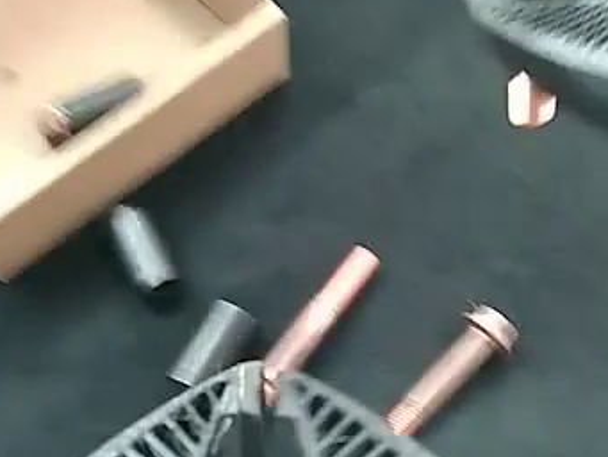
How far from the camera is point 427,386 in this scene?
300 millimetres

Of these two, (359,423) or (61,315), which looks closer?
(359,423)

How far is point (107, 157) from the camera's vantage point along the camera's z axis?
30.4cm

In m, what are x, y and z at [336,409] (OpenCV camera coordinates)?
(0.005, 0.026, 0.113)

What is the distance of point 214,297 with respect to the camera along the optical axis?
0.32 meters

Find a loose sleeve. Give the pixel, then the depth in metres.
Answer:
(214, 341), 0.299 metres

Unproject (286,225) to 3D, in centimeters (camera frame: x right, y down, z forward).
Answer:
(-0.7, -0.1, 33.3)

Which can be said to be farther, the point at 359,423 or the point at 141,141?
the point at 141,141

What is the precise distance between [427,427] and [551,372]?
0.05 m

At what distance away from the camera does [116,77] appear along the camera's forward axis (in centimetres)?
35.1

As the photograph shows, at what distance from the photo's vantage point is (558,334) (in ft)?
1.03

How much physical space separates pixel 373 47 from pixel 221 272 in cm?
13.3

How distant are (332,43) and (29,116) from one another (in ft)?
0.45

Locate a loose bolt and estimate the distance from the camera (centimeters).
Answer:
[323, 304], 31.1 centimeters

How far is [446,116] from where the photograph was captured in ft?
1.19

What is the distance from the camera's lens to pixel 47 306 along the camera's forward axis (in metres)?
0.31

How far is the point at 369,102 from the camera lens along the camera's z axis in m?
0.36

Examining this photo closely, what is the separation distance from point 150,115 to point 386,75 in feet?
0.39

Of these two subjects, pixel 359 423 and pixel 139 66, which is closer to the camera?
pixel 359 423
